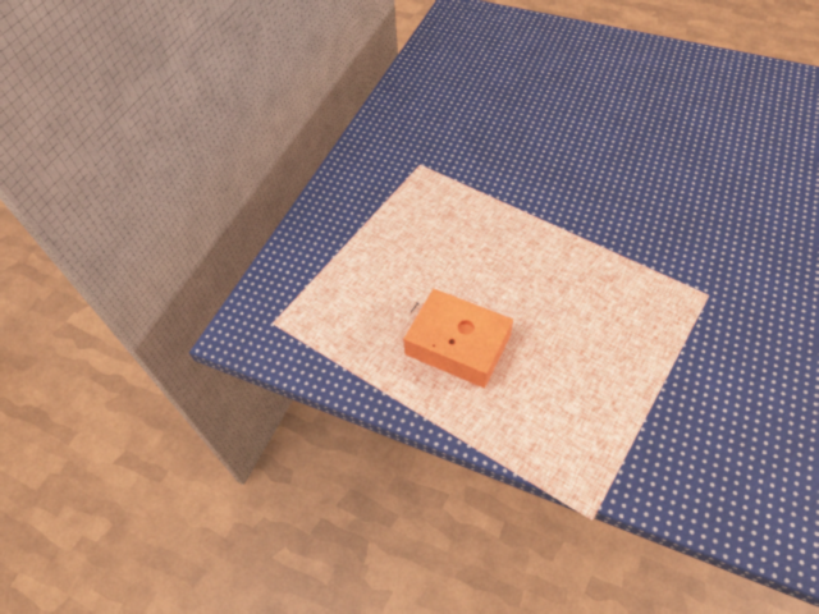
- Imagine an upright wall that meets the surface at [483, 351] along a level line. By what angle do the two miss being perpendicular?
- 0°
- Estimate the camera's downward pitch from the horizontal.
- 56°
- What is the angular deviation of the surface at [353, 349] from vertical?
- 90°
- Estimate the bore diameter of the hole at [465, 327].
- 2.5 cm
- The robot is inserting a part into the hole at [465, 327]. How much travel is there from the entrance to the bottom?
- 1.1 cm
